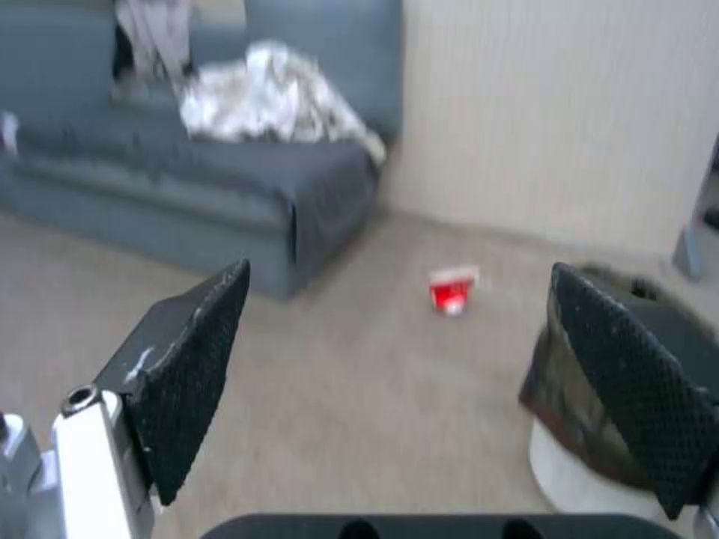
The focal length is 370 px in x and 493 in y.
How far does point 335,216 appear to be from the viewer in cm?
113.7

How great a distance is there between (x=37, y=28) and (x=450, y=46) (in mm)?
1585

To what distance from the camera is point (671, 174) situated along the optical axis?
130.2 cm

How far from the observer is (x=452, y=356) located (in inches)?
36.04

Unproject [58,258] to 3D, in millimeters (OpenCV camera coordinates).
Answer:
(-946, -36, 1152)

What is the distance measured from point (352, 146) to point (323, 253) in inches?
12.68

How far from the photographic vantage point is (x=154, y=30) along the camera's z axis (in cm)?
159.7

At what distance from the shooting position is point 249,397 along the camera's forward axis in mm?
752

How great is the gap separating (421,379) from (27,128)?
142.6 cm

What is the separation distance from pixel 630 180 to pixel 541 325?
681 millimetres

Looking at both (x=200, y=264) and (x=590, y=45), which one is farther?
(x=590, y=45)

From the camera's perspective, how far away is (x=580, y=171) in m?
1.389

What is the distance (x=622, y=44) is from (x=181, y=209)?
148.6cm

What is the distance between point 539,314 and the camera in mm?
1078

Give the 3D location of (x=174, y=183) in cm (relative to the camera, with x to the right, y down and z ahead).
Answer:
(-51.7, -19.0, 103.2)

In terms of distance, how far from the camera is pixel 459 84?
4.690ft

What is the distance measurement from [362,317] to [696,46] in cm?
127.1

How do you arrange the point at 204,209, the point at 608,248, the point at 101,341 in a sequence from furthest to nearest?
the point at 608,248, the point at 204,209, the point at 101,341

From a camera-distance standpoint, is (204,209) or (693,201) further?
(693,201)

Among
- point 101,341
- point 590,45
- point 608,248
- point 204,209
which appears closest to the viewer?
point 101,341

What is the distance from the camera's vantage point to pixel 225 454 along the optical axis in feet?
2.120

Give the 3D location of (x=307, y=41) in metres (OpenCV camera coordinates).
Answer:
(-0.196, -0.664, 1.400)

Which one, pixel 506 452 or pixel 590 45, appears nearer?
pixel 506 452
